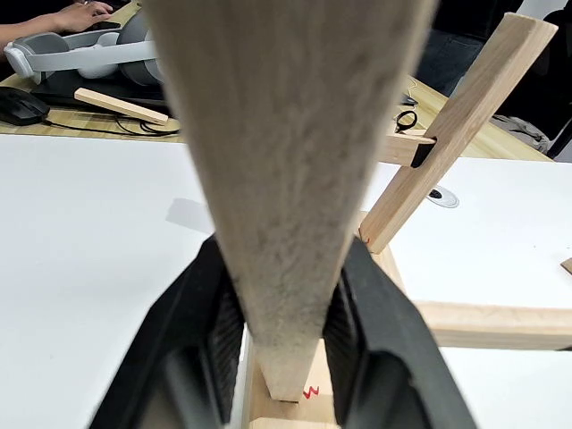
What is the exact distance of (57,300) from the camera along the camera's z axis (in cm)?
20.5

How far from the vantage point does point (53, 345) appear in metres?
0.18

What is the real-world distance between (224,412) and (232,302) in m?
0.03

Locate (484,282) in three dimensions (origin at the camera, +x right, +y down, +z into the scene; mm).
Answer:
(214, 66, 289)

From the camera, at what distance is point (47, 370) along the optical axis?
0.17 m

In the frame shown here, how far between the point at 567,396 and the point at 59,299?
1.349 feet

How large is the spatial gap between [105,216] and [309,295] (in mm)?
275

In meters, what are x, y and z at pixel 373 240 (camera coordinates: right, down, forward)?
(0.088, 0.020, 0.267)

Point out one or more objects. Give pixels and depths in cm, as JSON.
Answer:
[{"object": "pale square wooden stool leg", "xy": [286, 134], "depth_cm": 3.9}]

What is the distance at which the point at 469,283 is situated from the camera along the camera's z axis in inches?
11.19

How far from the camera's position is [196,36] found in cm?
3.4

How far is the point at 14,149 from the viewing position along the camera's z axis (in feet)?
1.02

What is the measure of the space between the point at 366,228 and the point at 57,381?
270 mm

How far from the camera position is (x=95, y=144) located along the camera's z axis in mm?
343

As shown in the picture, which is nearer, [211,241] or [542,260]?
[211,241]

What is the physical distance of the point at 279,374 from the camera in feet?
0.34
